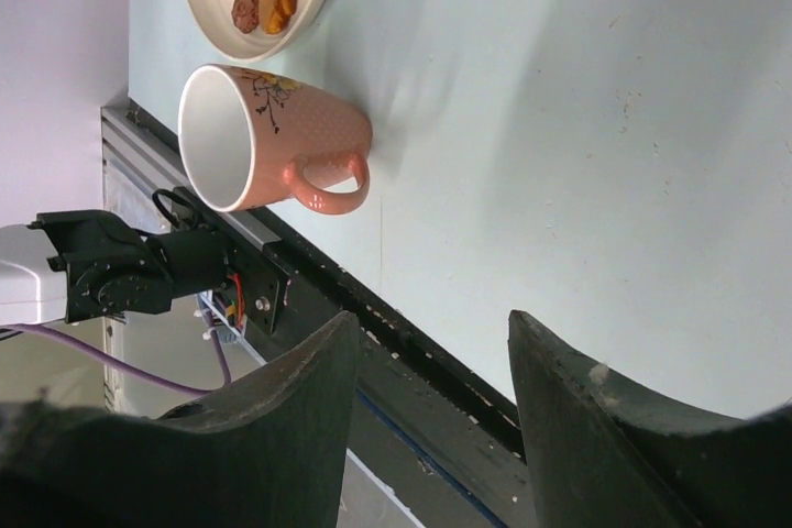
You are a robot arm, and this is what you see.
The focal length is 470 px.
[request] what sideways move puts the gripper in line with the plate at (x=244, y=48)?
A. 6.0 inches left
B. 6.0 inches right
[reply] A
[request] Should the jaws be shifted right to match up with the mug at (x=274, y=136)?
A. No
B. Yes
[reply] A
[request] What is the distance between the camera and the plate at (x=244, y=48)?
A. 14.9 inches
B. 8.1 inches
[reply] A
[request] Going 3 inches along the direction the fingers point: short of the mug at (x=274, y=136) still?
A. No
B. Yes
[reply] B
